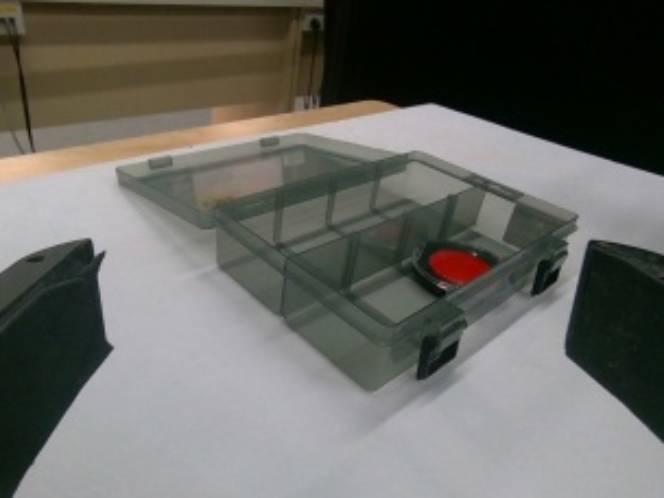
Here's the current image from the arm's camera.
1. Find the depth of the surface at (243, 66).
approximately 1.713 meters
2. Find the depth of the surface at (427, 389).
approximately 0.227 meters
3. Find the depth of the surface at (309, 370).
approximately 0.226 meters
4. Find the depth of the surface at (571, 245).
approximately 0.374 meters
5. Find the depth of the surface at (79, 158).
approximately 0.423 meters
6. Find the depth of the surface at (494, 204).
approximately 0.356 meters
